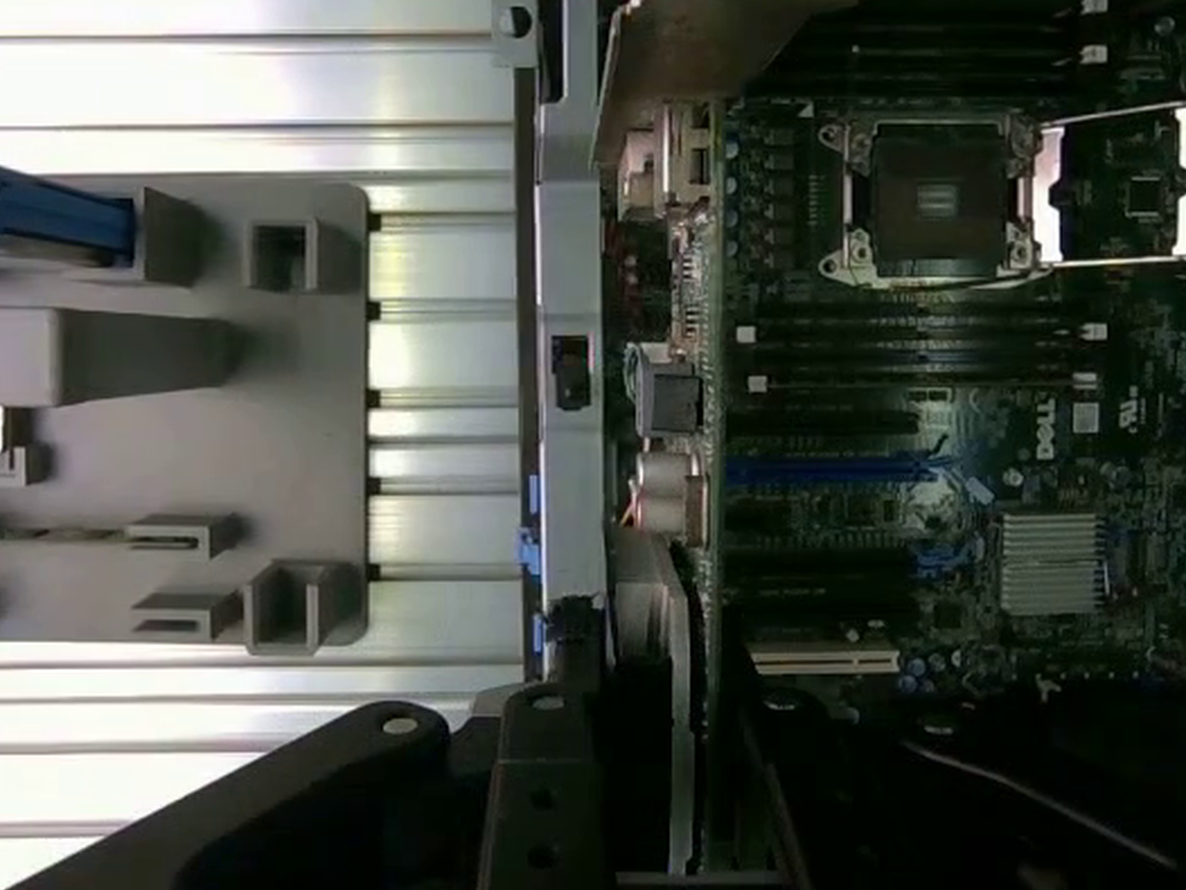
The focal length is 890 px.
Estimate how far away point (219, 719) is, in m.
0.409
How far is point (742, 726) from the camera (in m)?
0.112
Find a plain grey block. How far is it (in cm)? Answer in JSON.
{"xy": [37, 357], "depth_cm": 25.4}
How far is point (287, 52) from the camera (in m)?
0.394
